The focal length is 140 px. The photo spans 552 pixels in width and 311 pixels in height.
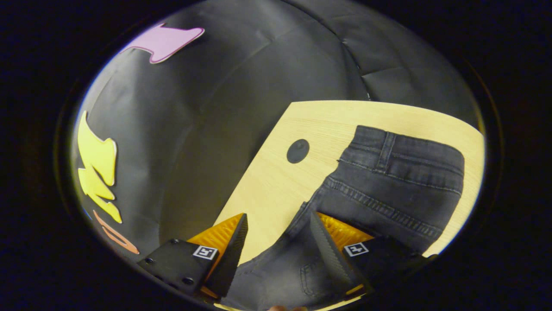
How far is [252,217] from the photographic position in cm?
26.4

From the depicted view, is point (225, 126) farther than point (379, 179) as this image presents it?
Yes

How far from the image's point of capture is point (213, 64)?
226mm

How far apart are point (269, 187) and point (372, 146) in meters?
0.201

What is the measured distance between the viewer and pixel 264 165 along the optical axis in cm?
31.9

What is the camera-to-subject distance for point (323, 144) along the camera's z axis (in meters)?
0.220

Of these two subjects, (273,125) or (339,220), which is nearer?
(339,220)

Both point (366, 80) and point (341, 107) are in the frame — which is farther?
point (366, 80)

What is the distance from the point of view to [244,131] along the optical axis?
0.325m

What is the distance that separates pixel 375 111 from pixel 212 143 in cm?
32.5

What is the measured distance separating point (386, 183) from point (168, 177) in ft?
1.259

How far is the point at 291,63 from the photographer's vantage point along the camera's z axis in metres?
0.305

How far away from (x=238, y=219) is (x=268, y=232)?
11.8 cm

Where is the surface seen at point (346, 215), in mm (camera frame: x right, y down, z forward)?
(75, 69, 126)

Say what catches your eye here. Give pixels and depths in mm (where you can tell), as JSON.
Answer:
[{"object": "jeans", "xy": [396, 181]}, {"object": "table", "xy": [327, 121], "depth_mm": 235}]

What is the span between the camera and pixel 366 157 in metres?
0.140

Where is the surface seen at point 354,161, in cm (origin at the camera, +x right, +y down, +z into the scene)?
(9.5, 0.4, 15.2)

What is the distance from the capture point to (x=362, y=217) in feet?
0.360
